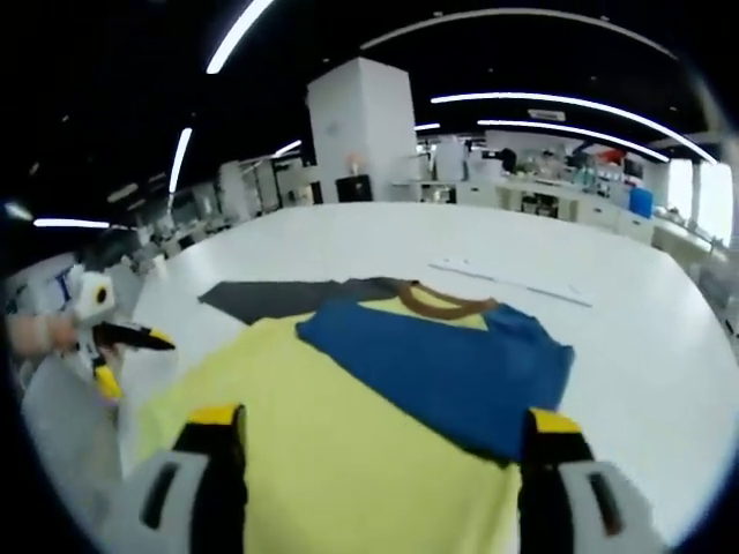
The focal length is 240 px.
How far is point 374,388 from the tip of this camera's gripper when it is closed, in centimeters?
7.7

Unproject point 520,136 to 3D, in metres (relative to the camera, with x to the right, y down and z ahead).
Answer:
(3.333, -3.825, 4.176)

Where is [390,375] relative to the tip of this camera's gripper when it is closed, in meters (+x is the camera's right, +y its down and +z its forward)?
(-0.002, 0.016, 0.083)

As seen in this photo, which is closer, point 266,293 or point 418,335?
point 418,335

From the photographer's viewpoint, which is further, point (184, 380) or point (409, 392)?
point (184, 380)

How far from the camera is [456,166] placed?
2.02 metres

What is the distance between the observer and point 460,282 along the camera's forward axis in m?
0.37

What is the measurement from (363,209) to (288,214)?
0.55m

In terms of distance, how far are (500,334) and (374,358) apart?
0.14 m

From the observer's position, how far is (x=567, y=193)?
62.29 inches

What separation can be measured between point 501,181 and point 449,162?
538 mm

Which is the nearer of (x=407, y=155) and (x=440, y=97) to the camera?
(x=407, y=155)

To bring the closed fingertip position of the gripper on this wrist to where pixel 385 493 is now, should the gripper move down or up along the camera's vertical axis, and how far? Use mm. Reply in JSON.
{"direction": "down", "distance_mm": 70}

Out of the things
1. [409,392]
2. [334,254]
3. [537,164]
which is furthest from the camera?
[537,164]

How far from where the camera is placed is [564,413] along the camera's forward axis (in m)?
0.15

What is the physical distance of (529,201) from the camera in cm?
370.5

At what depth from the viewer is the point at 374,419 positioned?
16.9 centimetres

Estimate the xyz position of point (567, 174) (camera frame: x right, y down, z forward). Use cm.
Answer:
(404.7, -264.0, 361.6)

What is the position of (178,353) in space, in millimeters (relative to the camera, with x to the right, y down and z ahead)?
(-319, 90, 277)

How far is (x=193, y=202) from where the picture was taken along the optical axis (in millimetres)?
4094

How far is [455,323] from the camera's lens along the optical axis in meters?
0.27

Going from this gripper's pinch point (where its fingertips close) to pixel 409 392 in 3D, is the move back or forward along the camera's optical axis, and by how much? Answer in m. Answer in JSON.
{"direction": "forward", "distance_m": 0.063}

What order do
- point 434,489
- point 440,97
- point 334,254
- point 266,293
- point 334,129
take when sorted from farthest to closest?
1. point 440,97
2. point 334,129
3. point 334,254
4. point 266,293
5. point 434,489

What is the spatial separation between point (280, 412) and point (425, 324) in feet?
0.58

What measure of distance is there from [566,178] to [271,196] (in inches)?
272.77

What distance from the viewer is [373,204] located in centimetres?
109.3

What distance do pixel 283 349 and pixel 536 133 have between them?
6.56 m
